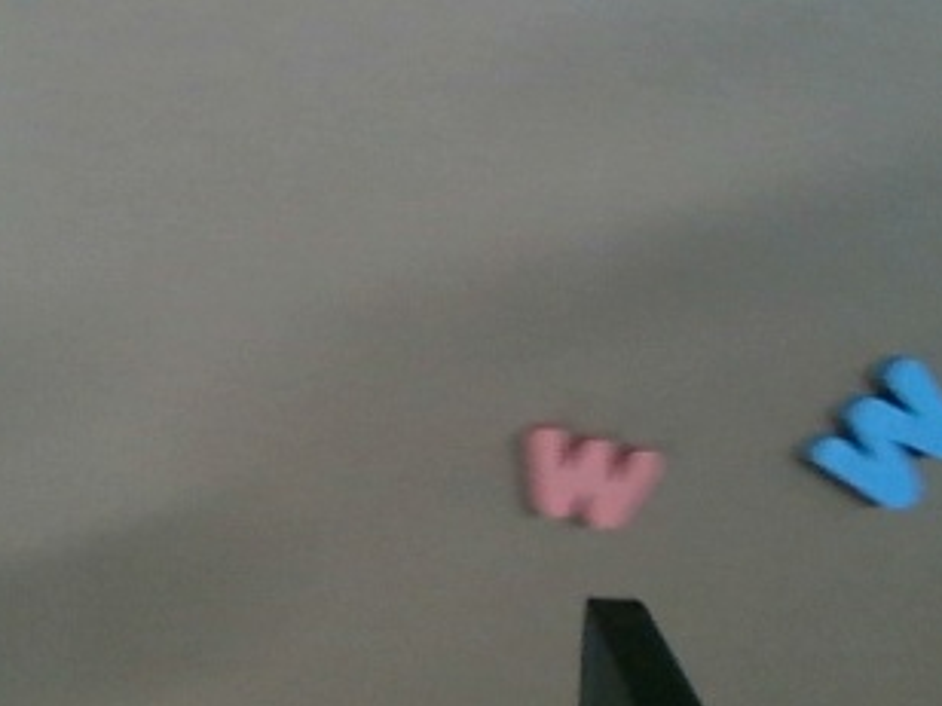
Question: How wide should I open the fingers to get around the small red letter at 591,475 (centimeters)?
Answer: 3.6 cm.

